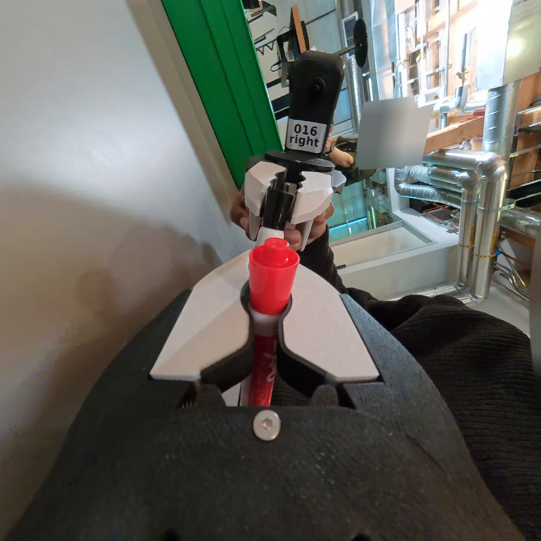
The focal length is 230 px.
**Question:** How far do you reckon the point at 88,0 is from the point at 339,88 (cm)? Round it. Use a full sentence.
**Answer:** Measured point to point, the point at 88,0 and the point at 339,88 are 20 cm apart.

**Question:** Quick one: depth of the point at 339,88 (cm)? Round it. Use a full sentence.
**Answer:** Seen from the camera, the point at 339,88 lies at a depth of 20 cm.

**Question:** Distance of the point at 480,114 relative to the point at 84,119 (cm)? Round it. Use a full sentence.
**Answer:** The actual distance between the point at 84,119 and the point at 480,114 is close to 377 cm.

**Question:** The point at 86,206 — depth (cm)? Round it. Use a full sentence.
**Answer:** Looking through the camera, the point at 86,206 is about 12 cm away.

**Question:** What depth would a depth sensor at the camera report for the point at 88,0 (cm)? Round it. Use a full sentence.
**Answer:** From the viewpoint of this photo, the point at 88,0 is 16 cm away.

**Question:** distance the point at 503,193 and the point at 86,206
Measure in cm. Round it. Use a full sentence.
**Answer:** In the real scene, the point at 503,193 and the point at 86,206 are separated by 304 cm, point to point.

